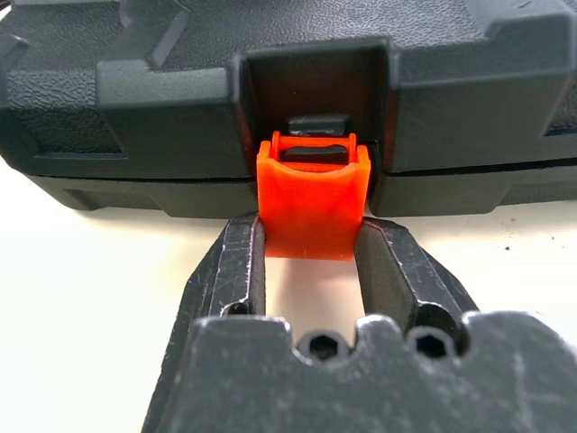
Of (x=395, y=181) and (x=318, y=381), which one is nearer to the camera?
(x=318, y=381)

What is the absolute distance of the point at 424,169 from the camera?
93 mm

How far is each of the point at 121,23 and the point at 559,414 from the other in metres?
0.131

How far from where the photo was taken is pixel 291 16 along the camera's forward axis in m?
0.090

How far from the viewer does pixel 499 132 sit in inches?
3.25

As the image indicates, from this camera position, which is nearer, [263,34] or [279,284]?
[263,34]

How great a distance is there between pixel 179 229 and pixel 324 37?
9.2cm

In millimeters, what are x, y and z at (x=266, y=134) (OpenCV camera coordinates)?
(-5, -22, 99)

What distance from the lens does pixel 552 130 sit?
0.084m

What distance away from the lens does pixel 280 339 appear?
0.055 meters

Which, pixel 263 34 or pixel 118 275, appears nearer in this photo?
pixel 263 34

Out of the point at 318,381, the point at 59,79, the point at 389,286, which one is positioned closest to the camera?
the point at 318,381

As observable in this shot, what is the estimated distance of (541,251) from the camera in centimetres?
11.9

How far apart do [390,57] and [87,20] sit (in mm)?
95

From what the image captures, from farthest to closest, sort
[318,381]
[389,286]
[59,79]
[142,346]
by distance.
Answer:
[142,346] > [59,79] > [389,286] > [318,381]

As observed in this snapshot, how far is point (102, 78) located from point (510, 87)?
94 millimetres

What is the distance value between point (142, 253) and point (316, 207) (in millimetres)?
80

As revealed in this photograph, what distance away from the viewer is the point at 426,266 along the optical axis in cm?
7.0

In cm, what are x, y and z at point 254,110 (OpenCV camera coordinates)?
(-0.8, -2.6, 9.1)

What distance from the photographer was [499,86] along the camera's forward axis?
7.4cm

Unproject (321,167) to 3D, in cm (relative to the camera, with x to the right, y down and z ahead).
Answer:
(0.9, -1.2, 8.9)

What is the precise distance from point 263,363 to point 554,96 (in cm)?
8.0

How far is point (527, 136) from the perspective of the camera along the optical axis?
0.084m
